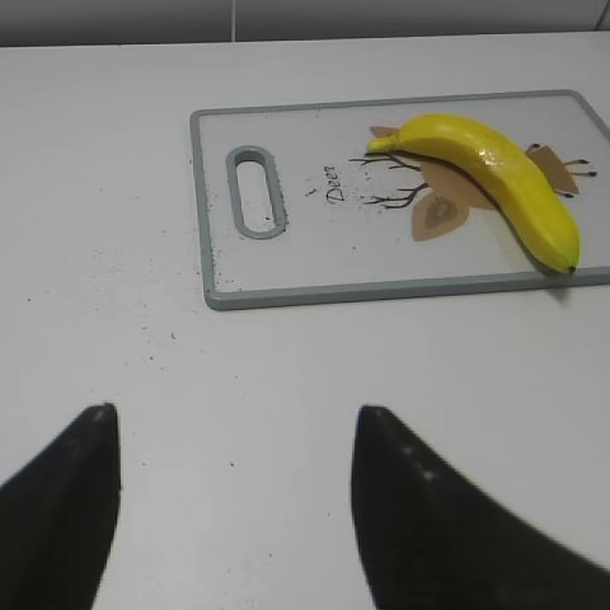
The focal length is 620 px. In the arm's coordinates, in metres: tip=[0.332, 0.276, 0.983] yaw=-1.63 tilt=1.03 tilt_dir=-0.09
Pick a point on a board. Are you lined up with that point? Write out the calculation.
Board: pixel (323, 296)
Where the gripper would land, going straight down: below the picture
Gap right in the picture ≈ 0.078 m
Gap up in the picture ≈ 0.216 m
Picture right, in the arm's axes = (cos(yaw), sin(yaw)) = (cos(-1.63), sin(-1.63)) = (-0.059, -0.998)
Picture up, in the arm's axes = (-sin(yaw), cos(yaw)) = (0.998, -0.059)
Move = gap right × picture right + gap up × picture up = 0.078 × (-0.059, -0.998) + 0.216 × (0.998, -0.059) = (0.211, -0.091) m
Goal = tip + move = (0.332, 0.276) + (0.211, -0.091) = (0.543, 0.185) m
Distance to move = √(0.211² + (-0.091)²) = 0.230 m
Lined up (within 0.02 m)? 0.230 ≥ 0.02, so no
